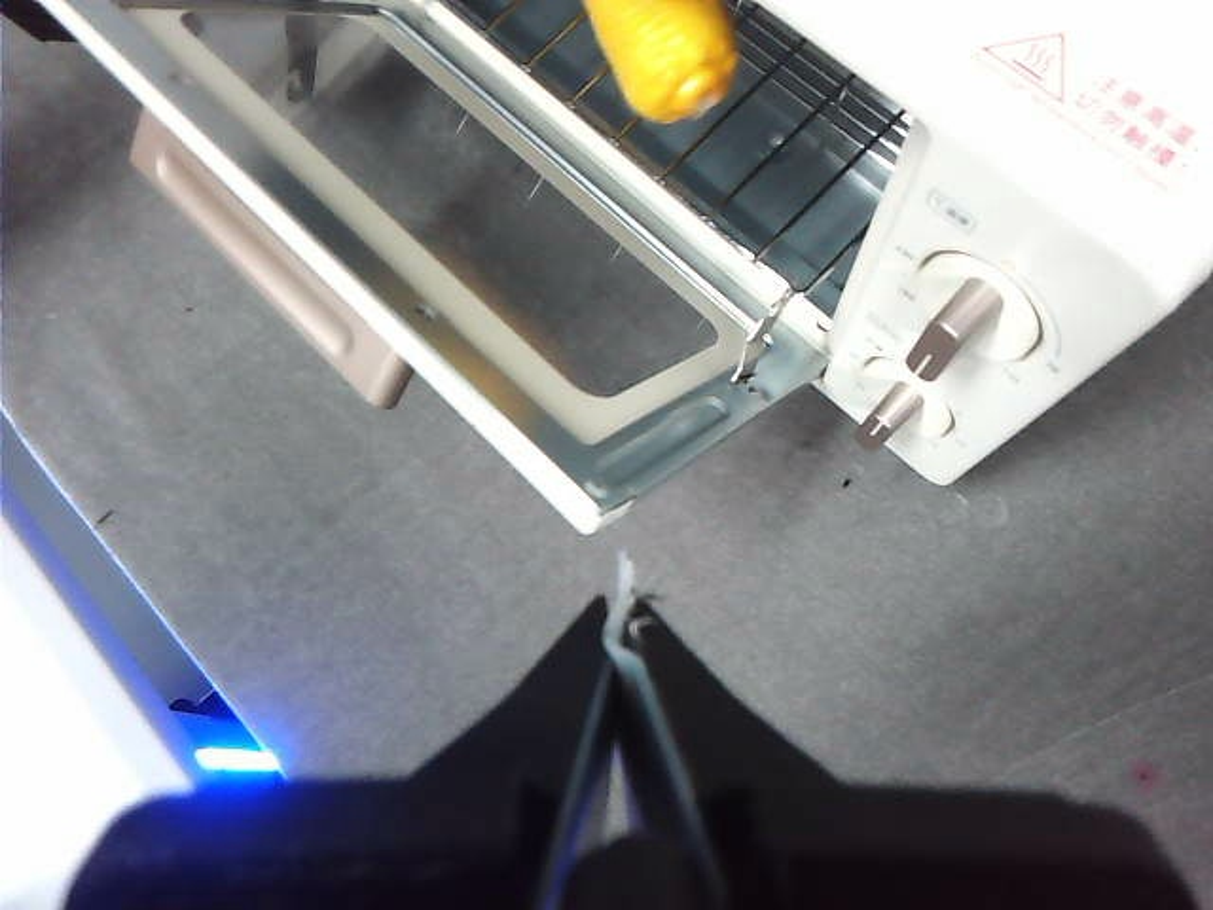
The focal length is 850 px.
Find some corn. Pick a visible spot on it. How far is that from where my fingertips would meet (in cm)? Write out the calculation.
Where the fingertips would meet: at (620, 617), depth ≈ 13.4 cm
Corn: at (658, 52), depth ≈ 25.2 cm
Forward = object depth - fingertip depth = 25.2 - 13.4 = 11.8 cm
Right of the fingertips ≈ 1.1 cm
Down from the fingertips ≈ -14.4 cm
Straight-line distance = sqrt(forward^2 + right^2 + down^2) = sqrt(11.8^2 + 1.1^2 + (-14.4)^2) = 18.6 cm
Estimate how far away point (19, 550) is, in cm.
38.2
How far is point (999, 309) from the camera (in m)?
0.214
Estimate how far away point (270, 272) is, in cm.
28.7
